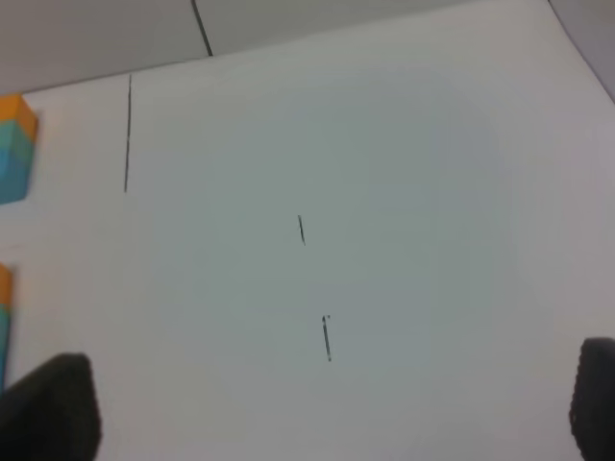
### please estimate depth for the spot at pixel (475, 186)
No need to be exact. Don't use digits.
twenty inches

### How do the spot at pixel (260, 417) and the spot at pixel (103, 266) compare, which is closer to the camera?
the spot at pixel (260, 417)

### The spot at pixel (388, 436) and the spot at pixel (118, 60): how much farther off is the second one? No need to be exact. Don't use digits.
ten inches

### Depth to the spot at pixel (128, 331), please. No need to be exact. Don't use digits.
eighteen inches

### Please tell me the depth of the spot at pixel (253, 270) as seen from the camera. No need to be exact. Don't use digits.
nineteen inches

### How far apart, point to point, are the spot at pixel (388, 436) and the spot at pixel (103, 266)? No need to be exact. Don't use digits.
eleven inches

